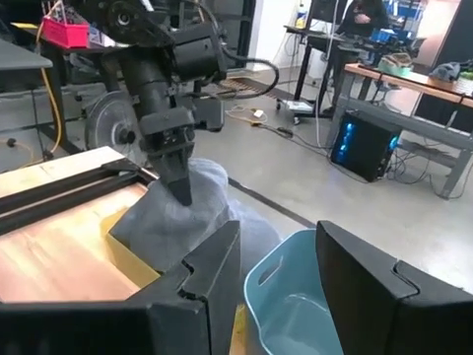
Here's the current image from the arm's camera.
Question: How would you describe where the blue bin @ x=290, y=320 is, relative to the fingers, on all three gripper axes? Answer in a sentence.
Answer: I can touch the blue bin @ x=290, y=320 with my fingertips by moving 0.041 metres to the right, 0.297 metres down and 0.260 metres forward.

